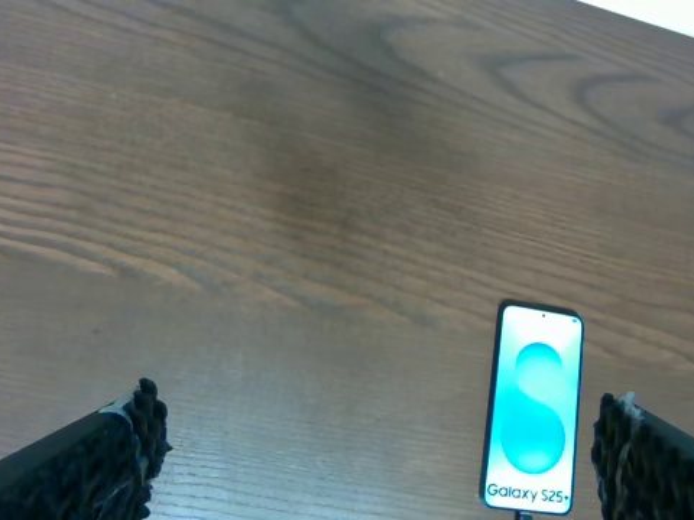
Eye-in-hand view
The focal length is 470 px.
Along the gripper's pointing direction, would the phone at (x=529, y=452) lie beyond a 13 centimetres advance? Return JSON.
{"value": true}
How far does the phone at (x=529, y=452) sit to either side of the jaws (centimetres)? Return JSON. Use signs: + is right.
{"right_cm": 11.6}
